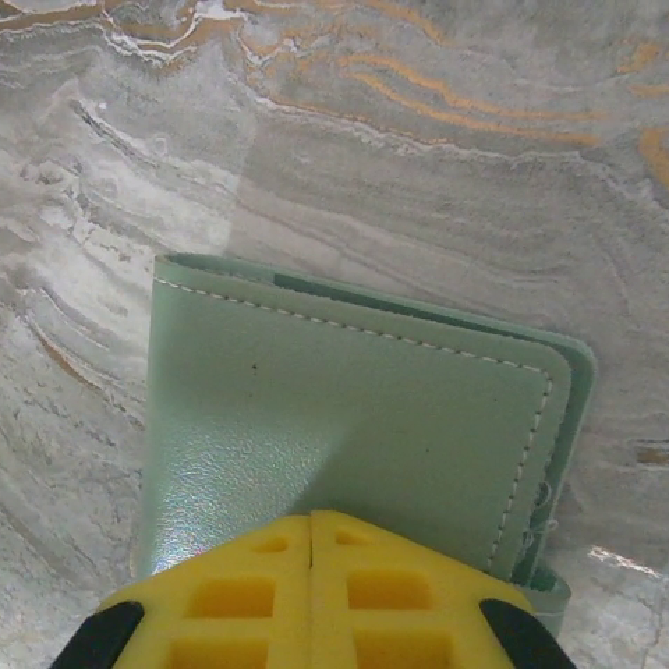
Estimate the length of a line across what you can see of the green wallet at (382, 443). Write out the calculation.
True size ≈ 7.3 cm
Edge pixels: (149, 412), (565, 468)
Size in the image = √((565 − 149)² + (468 − 412)²) = 420 px
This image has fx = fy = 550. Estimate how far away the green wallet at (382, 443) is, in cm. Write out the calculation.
Distance = focal length × true size ÷ size in the image = 550 × 7.3 ÷ 420 = 9.6 cm
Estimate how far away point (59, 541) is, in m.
0.150
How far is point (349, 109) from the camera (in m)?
0.096
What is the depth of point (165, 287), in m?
0.095
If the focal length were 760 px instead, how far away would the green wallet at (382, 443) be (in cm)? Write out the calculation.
Distance = focal length × true size ÷ size in the image = 760 × 7.3 ÷ 420 = 13.2 cm
